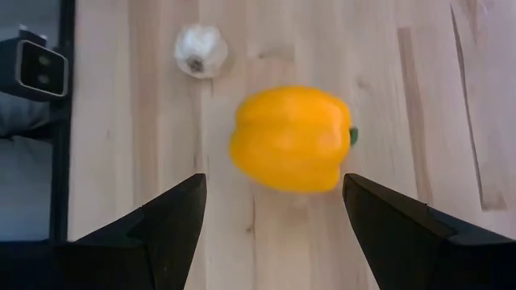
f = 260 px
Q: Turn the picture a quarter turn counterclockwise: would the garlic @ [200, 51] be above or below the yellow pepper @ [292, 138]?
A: below
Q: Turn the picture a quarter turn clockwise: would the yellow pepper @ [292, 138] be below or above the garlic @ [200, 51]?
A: below
